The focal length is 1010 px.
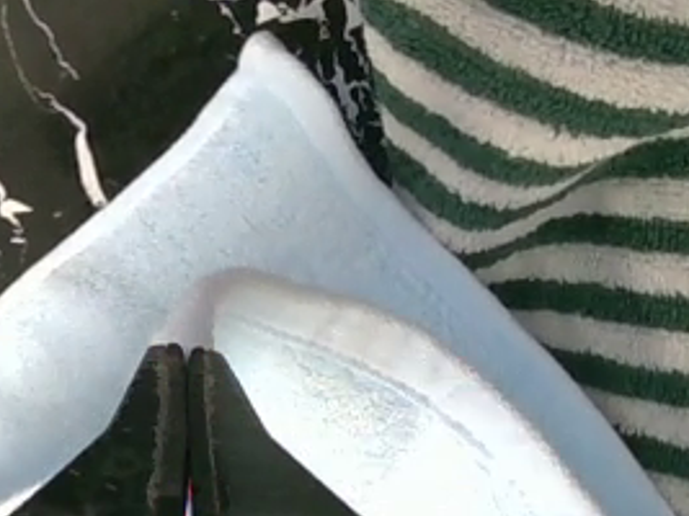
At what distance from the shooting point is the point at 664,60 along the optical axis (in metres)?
0.182

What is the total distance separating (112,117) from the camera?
0.969ft

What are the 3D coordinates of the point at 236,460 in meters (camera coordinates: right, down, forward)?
(-0.011, 0.020, 0.099)

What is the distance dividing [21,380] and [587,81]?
221mm

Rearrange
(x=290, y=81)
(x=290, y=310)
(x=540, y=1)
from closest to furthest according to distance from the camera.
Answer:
1. (x=540, y=1)
2. (x=290, y=310)
3. (x=290, y=81)

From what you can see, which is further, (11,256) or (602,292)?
(11,256)

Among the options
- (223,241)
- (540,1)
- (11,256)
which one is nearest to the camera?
(540,1)

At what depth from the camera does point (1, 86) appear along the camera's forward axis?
12.19 inches

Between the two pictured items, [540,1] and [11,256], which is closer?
[540,1]

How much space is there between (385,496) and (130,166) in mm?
123

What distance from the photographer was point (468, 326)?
0.241 metres

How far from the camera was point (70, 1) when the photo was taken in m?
0.290

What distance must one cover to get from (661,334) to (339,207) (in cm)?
8.0

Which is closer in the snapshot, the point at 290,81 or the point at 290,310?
the point at 290,310

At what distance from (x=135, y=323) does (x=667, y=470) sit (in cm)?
15.4

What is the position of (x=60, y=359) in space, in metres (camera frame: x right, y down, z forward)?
(-0.093, 0.033, 0.321)

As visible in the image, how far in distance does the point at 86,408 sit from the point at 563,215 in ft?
0.567

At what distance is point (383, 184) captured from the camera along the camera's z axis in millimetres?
254

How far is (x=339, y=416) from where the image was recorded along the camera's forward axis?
0.793 feet

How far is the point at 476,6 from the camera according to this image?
0.664 feet

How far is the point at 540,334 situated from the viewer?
241mm

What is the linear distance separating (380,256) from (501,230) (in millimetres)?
38

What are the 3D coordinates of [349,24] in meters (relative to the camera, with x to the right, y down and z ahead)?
(0.001, -0.059, 0.258)
